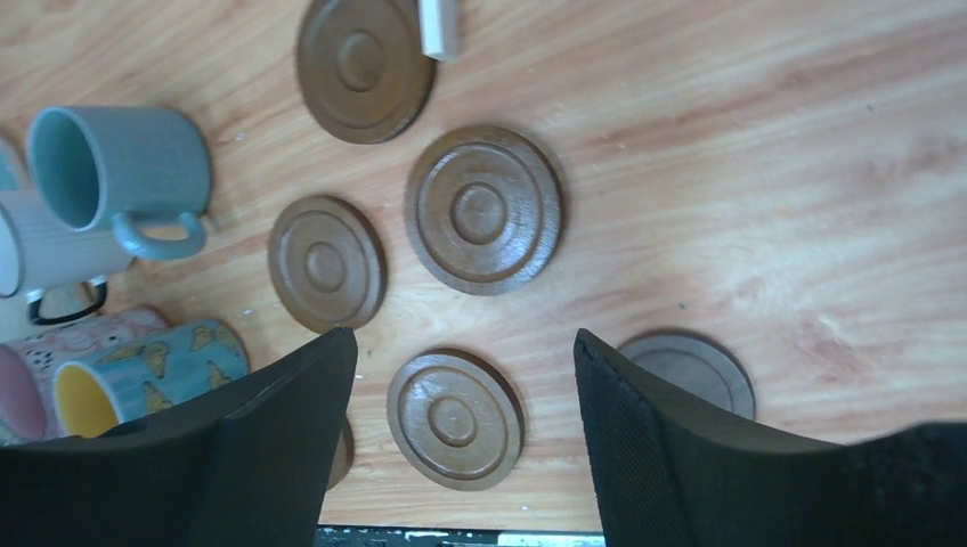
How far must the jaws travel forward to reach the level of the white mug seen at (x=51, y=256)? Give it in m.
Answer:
about 0.189 metres
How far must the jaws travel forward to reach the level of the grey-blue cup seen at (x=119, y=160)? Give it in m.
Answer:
about 0.206 metres
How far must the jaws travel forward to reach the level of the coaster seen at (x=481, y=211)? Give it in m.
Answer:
about 0.154 metres
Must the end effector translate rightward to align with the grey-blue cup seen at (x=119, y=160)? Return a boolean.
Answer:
false
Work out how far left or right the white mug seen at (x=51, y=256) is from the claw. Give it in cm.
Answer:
35.3 centimetres to the left
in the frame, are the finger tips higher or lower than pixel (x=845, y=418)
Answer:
higher
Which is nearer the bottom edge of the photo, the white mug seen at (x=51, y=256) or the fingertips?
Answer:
the fingertips
